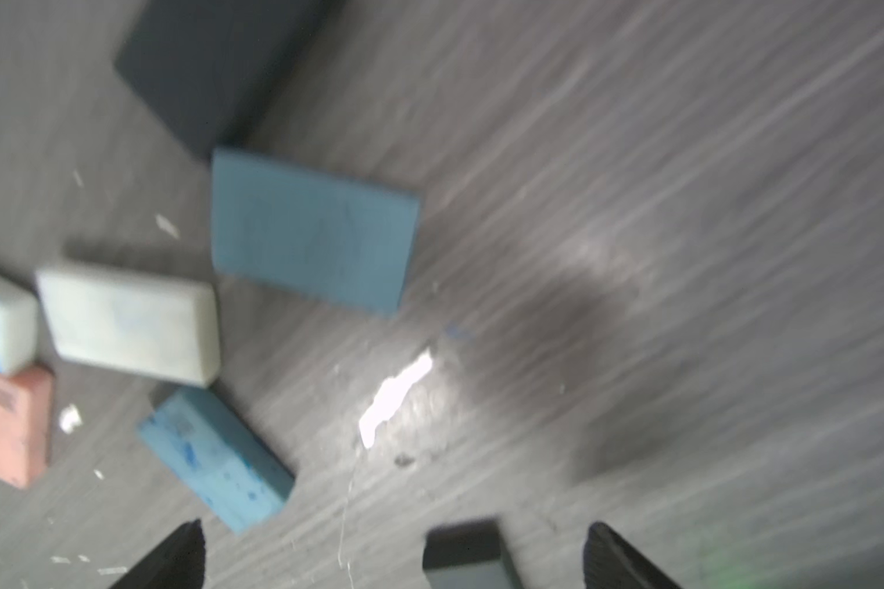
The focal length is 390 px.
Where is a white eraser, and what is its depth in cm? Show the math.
Pixel: (131, 321)
Edges: (43, 308), (218, 337)
Span in the image = √((218 - 43)² + (337 - 308)²) = 177 px
Actual span ≈ 5.0 cm
Depth = focal length × actual span / span in the image = 390 × 5.0 / 177 = 11.0 cm
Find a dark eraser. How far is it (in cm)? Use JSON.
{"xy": [468, 566], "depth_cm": 11.6}
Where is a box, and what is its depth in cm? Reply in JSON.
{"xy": [3, 408], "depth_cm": 12.4}
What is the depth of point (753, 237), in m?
0.078
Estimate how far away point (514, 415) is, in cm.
10.3
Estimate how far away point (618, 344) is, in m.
0.091
